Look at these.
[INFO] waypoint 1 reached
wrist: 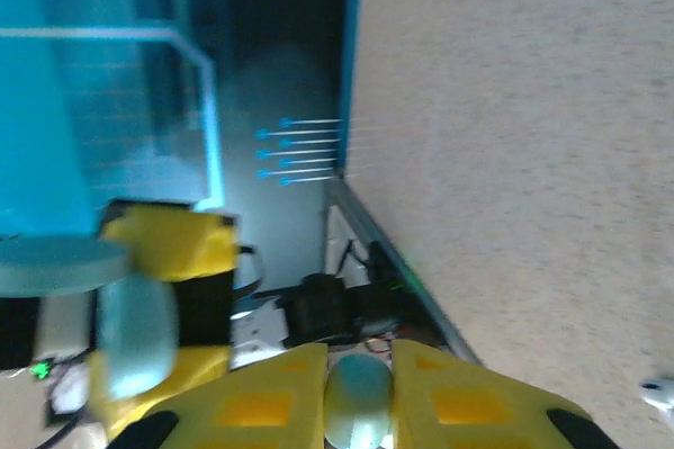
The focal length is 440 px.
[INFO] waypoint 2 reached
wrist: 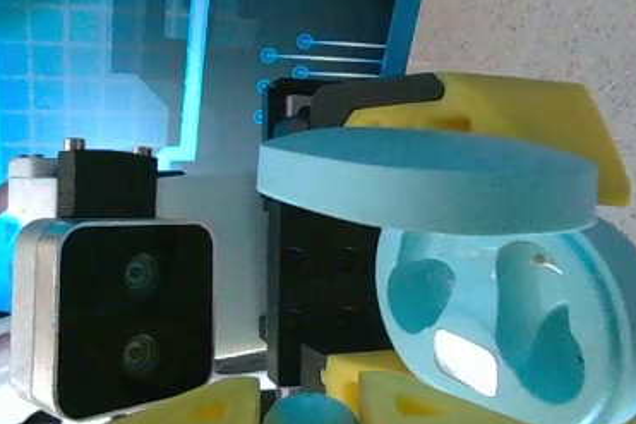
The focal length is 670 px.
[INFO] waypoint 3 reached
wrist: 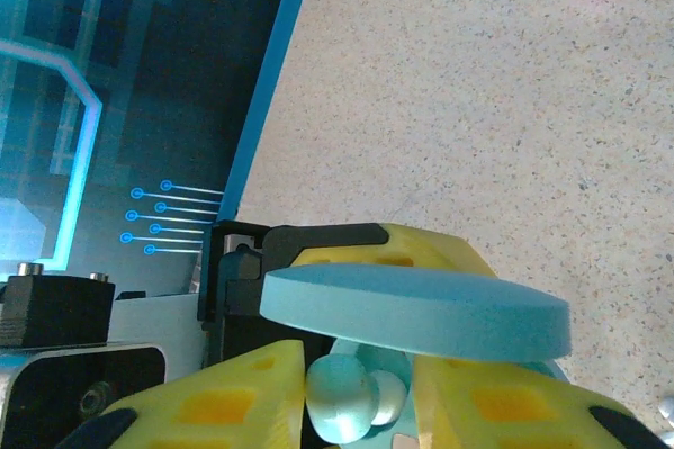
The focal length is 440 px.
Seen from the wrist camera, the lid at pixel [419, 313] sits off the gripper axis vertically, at 1.1 in up.
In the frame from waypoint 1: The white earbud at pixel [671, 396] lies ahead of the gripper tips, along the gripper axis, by 4.0 in.
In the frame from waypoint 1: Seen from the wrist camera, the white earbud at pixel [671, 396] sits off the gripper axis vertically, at 5.2 in down.
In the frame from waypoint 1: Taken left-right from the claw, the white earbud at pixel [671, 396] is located 6.9 in right.
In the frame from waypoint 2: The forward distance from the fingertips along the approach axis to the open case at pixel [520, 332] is 0.7 in.
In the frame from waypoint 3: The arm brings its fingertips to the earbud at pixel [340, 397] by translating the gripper 0.2 in left, 0.2 in down and 0.2 in back.
